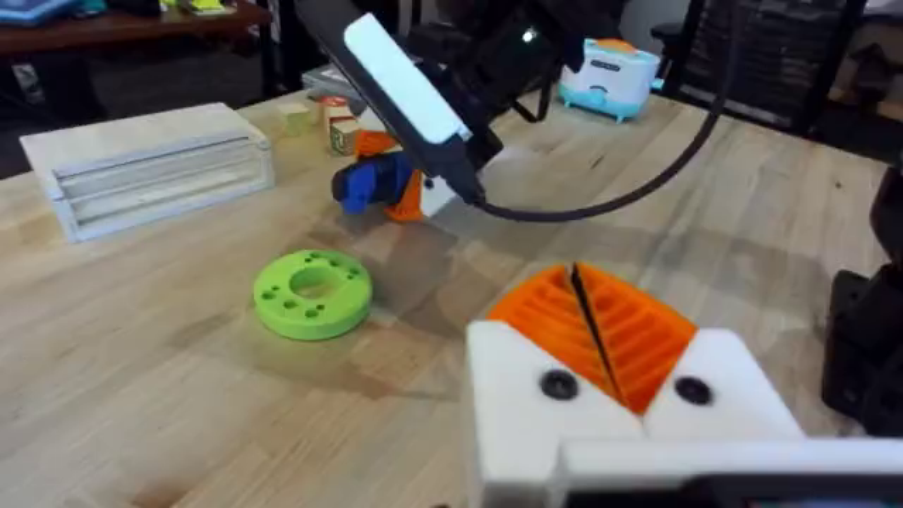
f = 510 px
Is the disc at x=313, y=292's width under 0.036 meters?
No
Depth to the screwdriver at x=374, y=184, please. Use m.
Estimated at 0.470 meters.
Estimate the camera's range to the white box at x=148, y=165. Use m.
About 0.469 meters from the camera.
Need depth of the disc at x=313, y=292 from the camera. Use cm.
Close to 40.9 centimeters.
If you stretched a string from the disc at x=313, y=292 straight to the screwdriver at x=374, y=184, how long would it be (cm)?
12.0 centimeters or so.
